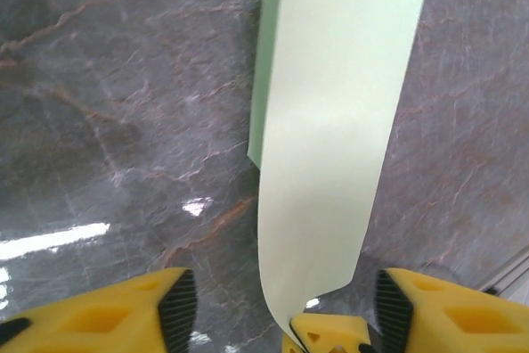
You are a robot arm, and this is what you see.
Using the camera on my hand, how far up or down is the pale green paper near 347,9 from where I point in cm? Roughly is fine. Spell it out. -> up: six centimetres
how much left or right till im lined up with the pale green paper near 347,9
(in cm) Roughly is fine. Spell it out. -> right: three centimetres
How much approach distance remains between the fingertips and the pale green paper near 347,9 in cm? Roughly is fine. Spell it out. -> eleven centimetres
